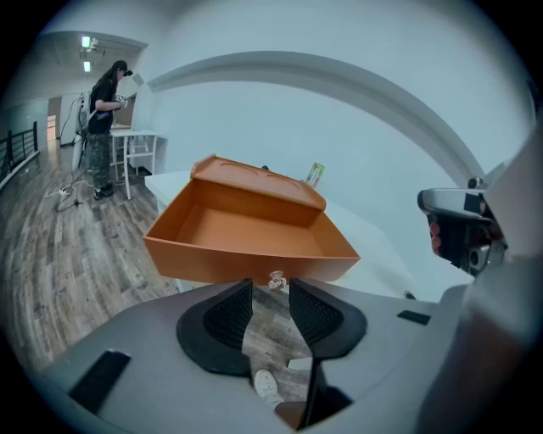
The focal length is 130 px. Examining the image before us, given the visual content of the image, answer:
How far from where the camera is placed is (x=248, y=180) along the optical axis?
209mm

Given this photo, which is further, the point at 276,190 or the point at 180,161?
the point at 180,161

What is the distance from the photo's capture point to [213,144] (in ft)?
3.144

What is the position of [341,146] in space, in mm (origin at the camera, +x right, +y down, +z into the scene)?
(407, -418, 646)

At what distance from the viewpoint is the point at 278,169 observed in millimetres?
841

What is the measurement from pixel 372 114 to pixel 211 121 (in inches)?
46.78

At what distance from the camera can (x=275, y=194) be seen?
205 millimetres

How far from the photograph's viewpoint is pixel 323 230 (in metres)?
0.220

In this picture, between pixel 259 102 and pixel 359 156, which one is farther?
pixel 259 102

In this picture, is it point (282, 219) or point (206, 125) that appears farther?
point (206, 125)

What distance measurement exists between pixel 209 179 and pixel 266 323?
83.4 centimetres

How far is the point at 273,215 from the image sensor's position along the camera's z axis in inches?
8.36

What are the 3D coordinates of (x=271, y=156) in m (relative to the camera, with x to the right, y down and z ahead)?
(-0.004, -0.413, 0.825)

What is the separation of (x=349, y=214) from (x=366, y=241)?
0.807ft

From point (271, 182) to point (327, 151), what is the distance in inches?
24.84

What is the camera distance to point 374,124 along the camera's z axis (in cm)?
52.2

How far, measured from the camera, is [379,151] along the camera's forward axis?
1.860 feet

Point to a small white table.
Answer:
(137, 140)
